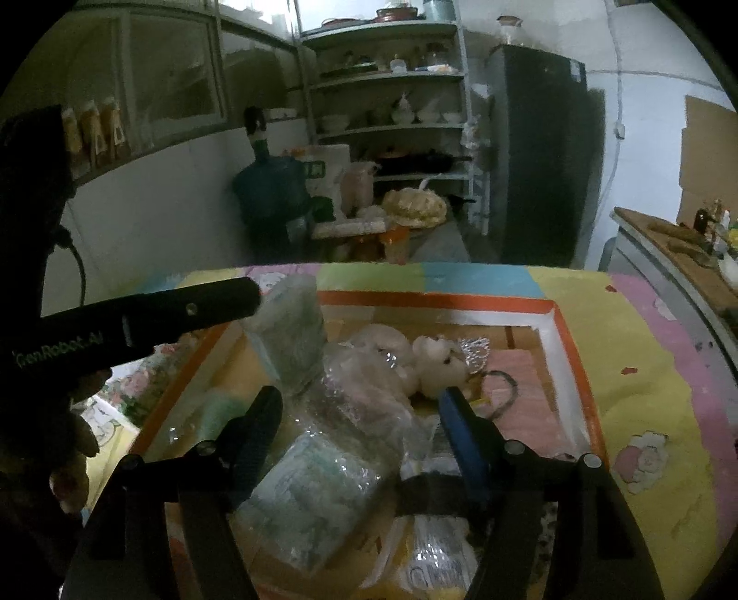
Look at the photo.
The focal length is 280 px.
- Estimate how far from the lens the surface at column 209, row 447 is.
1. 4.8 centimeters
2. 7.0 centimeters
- 2
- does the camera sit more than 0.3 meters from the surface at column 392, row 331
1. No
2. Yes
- 1
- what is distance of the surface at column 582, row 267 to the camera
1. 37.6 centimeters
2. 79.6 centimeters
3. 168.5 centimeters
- 3
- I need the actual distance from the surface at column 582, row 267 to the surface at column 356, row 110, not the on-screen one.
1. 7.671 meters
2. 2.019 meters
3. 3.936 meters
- 2
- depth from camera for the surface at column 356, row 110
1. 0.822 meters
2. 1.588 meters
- 2
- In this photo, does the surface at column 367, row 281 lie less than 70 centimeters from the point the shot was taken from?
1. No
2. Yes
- 2
